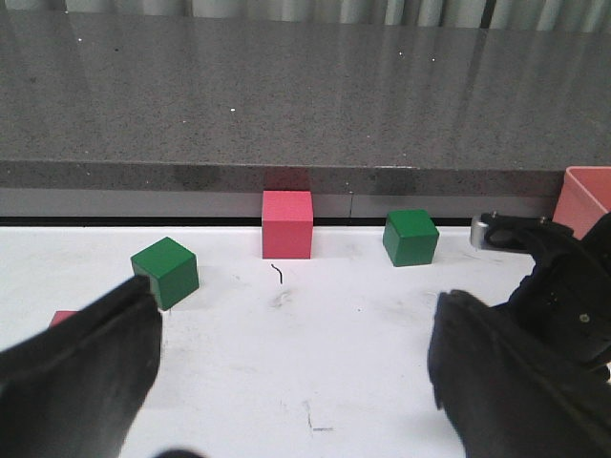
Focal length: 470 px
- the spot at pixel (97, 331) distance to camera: 0.08 m
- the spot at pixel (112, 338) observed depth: 0.08 m
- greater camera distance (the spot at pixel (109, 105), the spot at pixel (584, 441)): The spot at pixel (109, 105)
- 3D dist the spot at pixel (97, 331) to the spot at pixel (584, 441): 0.08 m
